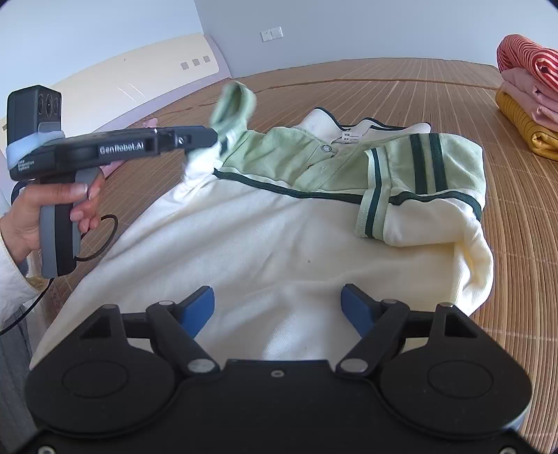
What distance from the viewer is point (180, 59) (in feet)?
4.83

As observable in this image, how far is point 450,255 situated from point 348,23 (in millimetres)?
1666

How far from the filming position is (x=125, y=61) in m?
1.18

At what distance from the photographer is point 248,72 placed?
1.76 metres

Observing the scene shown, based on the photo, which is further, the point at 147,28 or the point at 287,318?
the point at 147,28

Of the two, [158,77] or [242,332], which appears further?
[158,77]

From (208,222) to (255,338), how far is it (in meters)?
0.14

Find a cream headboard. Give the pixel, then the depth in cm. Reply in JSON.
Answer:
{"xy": [140, 80], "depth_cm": 127.9}

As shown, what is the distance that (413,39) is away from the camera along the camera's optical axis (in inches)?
41.25

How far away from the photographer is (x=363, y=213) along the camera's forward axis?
184mm

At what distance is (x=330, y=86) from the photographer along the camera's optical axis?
25.26 inches

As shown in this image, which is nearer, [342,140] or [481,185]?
[481,185]

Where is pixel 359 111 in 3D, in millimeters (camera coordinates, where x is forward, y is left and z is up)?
(412, -147, 205)

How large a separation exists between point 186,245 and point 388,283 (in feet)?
0.56

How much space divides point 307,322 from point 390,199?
0.11m

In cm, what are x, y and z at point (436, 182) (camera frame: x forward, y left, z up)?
(18.5, -13.4, 3.7)

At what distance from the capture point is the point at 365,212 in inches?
7.22

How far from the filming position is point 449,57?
38.99 inches
